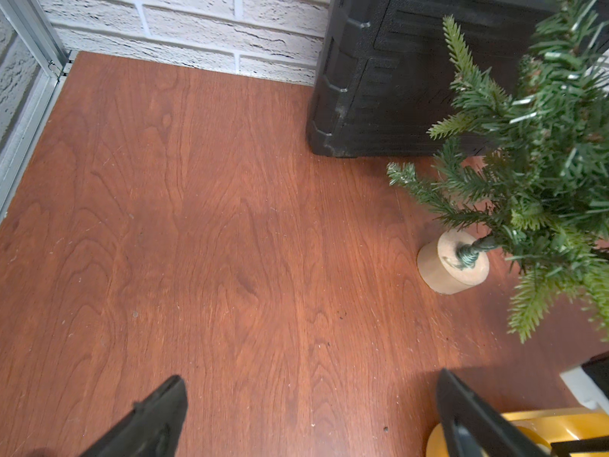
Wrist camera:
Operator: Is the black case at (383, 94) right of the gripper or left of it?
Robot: right
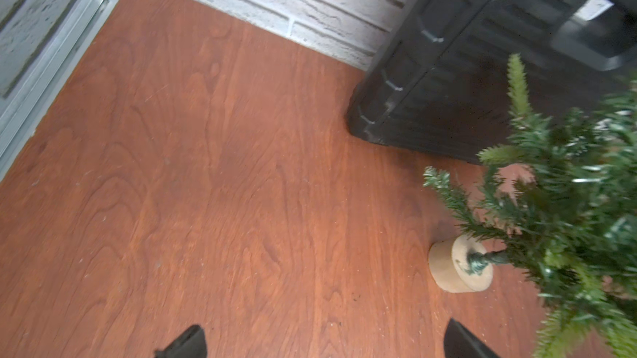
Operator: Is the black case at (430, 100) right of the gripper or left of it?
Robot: right
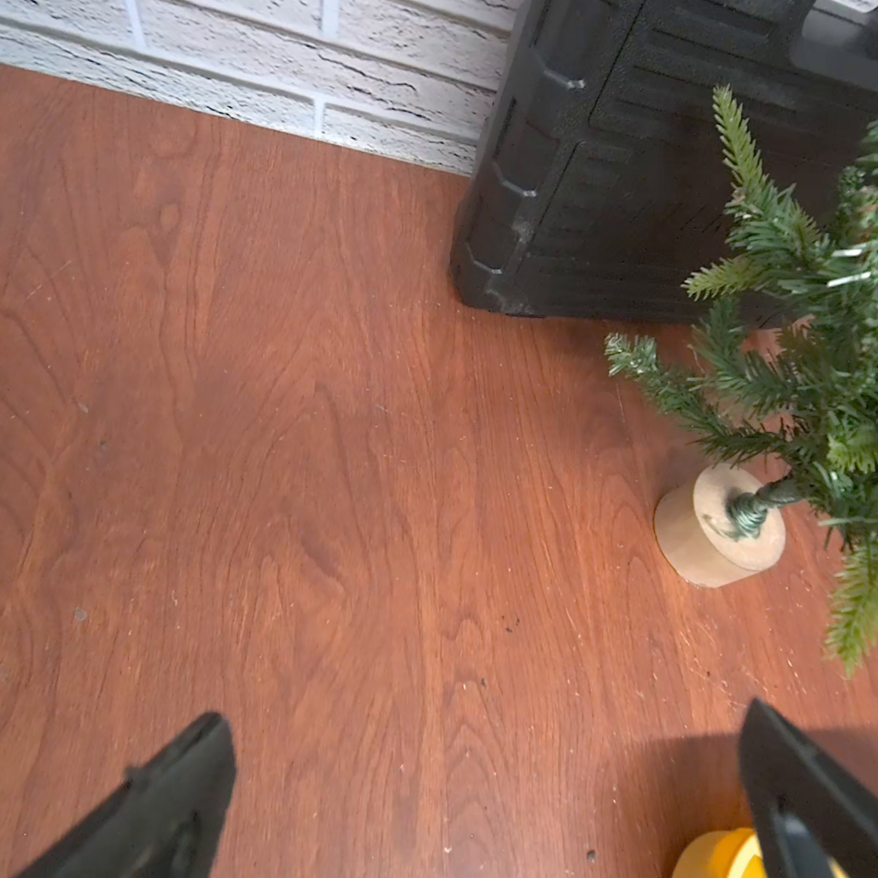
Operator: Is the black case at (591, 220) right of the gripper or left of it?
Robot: right
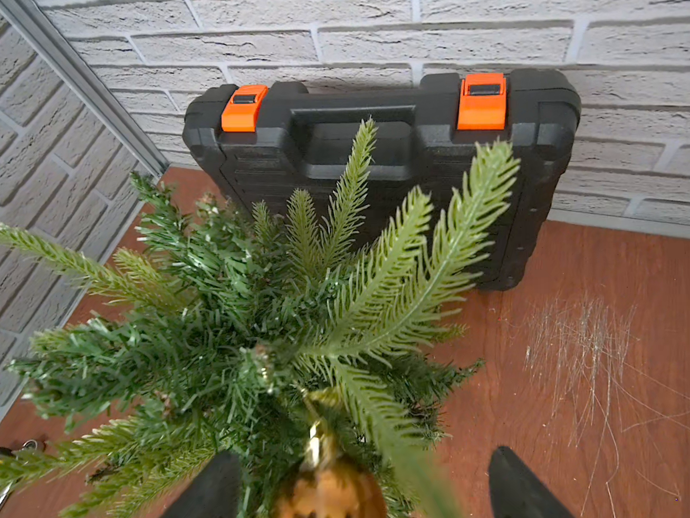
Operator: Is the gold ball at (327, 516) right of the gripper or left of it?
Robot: left
